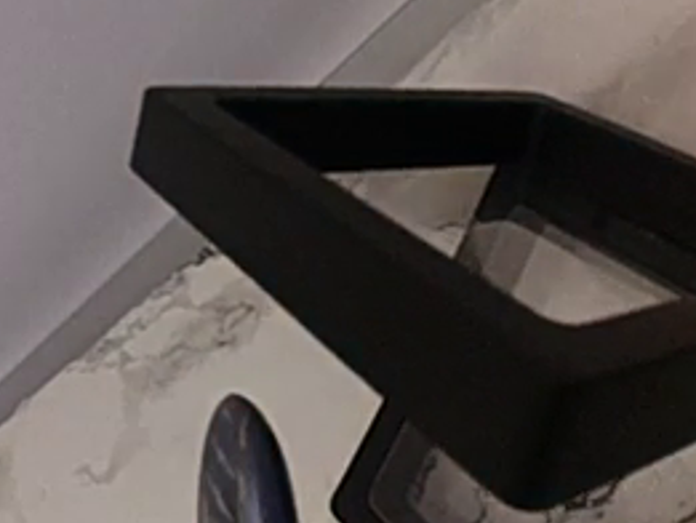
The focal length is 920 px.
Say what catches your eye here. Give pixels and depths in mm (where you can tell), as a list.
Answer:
- dark blue round brooch [244, 492]: 102 mm
- open black frame case [545, 310]

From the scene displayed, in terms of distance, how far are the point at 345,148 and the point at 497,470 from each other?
66mm

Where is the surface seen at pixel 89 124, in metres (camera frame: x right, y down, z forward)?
(-0.064, -0.034, 0.220)

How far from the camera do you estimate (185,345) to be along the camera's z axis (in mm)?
220

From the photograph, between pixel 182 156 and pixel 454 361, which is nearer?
pixel 454 361

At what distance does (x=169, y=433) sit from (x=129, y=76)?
86 mm

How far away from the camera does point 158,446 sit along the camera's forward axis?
0.220 metres

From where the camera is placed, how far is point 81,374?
0.834 ft

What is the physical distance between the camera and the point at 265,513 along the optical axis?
9.5 cm

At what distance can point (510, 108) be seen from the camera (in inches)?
5.30

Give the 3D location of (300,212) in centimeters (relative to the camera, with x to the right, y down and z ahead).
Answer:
(-0.4, -0.4, 8.1)

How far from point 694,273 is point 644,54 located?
42 mm

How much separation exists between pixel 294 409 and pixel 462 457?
12.6 cm

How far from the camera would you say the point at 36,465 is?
266 mm

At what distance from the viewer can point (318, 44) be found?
0.679ft

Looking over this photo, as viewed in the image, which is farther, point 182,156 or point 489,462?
point 182,156

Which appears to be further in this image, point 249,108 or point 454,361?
point 249,108

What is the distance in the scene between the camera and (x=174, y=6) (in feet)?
0.630
